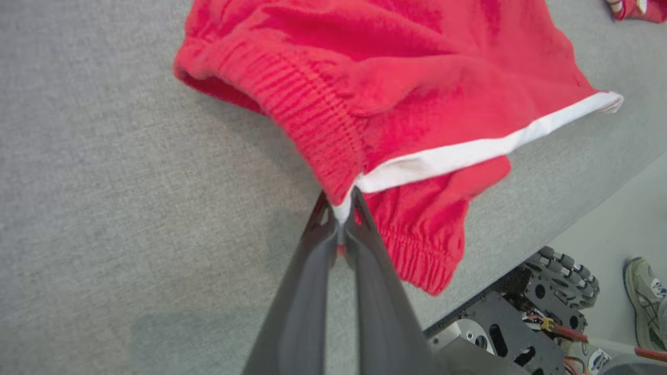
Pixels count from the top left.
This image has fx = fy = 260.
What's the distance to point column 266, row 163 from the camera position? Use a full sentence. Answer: The scene depth at point column 266, row 163 is 14.7 cm.
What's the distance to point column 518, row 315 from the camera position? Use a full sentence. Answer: The scene depth at point column 518, row 315 is 47.3 cm.
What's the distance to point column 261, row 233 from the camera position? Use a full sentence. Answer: The scene depth at point column 261, row 233 is 14.5 cm.
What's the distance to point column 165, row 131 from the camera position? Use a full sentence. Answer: The scene depth at point column 165, row 131 is 13.4 cm.
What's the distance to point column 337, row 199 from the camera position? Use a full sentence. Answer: The scene depth at point column 337, row 199 is 9.7 cm.
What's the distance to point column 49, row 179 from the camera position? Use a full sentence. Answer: The scene depth at point column 49, row 179 is 11.8 cm.
